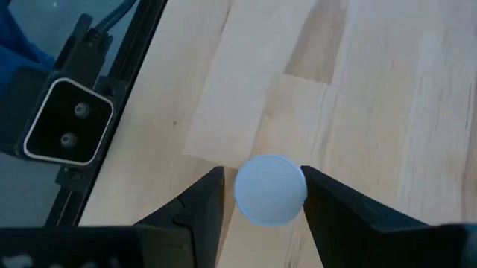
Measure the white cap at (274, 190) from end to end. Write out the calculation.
Real size ≈ 2.7 cm
Endpoints: (234, 190), (306, 190)
Size in the image = 306 - 234 = 72 px
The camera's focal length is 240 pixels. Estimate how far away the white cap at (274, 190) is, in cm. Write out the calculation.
Distance = focal length × real size / size in the image = 240 × 2.7 / 72 = 9.0 cm
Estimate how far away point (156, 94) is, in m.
0.169
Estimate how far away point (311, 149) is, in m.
0.149
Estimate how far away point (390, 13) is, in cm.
16.3
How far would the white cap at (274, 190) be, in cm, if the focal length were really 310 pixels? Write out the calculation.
Distance = focal length × real size / size in the image = 310 × 2.7 / 72 = 11.6 cm
